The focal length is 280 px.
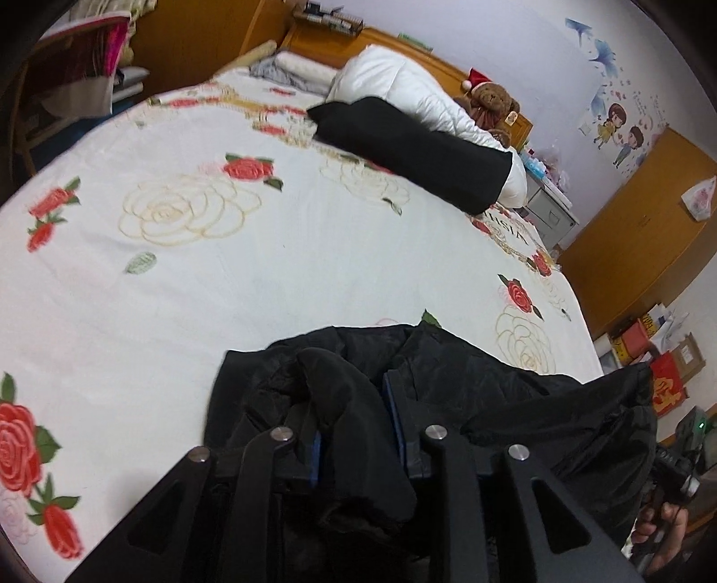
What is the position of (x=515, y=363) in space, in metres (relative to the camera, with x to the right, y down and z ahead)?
(0.253, 0.087, 0.373)

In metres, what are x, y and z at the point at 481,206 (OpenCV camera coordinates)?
(0.350, -0.277, 0.661)

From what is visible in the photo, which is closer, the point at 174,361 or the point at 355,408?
the point at 355,408

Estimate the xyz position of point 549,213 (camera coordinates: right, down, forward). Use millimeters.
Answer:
(1044, -508, 1140)

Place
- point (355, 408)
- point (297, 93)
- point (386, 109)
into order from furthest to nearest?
1. point (297, 93)
2. point (386, 109)
3. point (355, 408)

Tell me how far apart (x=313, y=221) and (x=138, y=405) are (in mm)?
305

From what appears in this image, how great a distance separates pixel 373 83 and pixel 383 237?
27.72 inches

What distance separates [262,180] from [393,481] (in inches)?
16.80

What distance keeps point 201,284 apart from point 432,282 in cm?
30.7

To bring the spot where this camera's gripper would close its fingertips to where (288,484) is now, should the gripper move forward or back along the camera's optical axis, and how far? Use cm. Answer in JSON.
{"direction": "back", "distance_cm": 6.9}

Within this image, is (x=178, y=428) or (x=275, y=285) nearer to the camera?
(x=178, y=428)

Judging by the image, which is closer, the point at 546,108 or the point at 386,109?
the point at 386,109

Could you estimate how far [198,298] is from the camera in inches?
8.91

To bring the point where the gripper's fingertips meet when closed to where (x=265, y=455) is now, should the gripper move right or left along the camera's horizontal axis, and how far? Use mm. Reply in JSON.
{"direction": "left", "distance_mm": 24}

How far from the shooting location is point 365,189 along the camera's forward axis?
483mm

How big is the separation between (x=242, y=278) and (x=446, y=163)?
1.918 ft

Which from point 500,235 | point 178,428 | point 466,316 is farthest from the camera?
point 500,235

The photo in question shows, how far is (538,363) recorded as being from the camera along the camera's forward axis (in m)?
0.408

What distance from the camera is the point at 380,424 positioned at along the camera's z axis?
0.273 ft

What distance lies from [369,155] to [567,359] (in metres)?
0.656

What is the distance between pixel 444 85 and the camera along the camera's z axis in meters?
1.019

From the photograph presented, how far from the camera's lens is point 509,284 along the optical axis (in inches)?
20.80

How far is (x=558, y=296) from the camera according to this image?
2.154 feet

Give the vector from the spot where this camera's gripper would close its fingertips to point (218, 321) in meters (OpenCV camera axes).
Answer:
(-0.120, -0.023, 0.092)

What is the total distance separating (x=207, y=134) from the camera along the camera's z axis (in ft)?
1.342

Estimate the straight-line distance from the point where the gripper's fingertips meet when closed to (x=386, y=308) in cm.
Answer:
19.8

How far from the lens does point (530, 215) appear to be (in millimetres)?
1180
